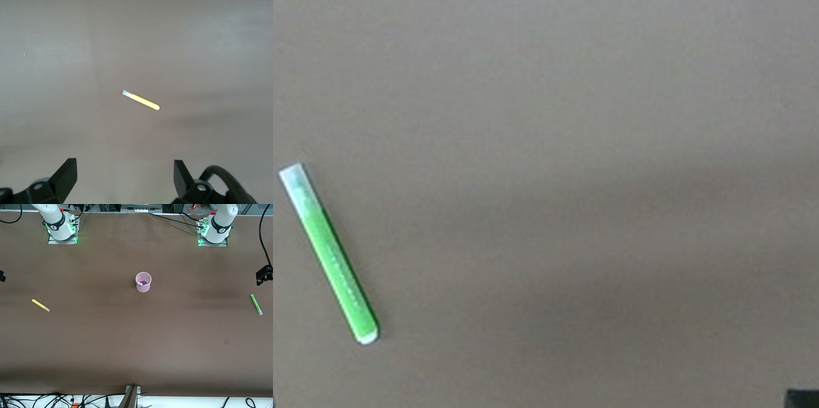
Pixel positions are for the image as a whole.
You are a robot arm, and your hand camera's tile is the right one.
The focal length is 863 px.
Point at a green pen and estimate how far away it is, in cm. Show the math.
Pixel: (329, 253)
Opposite edges: (288, 166), (372, 340)
Size in the image = √((372 − 288)² + (340 − 166)²) = 193 px
Actual size ≈ 13.3 cm
Distance = focal length × actual size ÷ size in the image = 863 × 13.3 ÷ 193 = 59.5 cm
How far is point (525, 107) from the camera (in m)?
0.568
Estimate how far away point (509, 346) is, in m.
0.587
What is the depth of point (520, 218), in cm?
57.7
